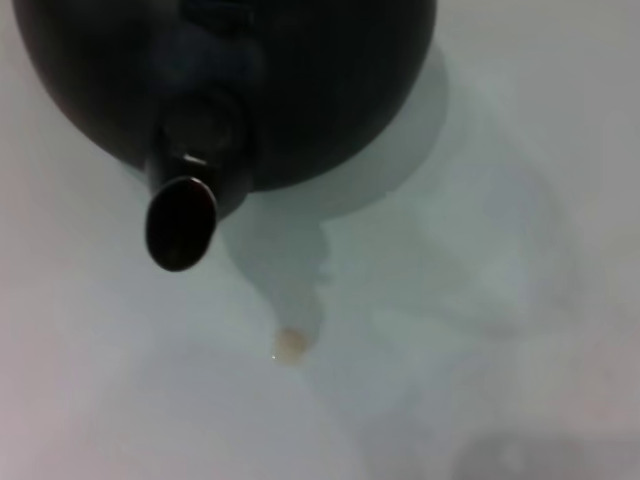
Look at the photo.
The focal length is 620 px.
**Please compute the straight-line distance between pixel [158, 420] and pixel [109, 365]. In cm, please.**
2.3 cm.

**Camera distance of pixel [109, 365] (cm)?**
19.7 cm.

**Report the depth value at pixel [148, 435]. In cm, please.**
19.0 cm.

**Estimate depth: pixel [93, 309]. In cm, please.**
20.4 cm.

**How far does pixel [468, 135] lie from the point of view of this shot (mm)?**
250 mm.

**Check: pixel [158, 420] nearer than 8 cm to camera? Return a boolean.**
False

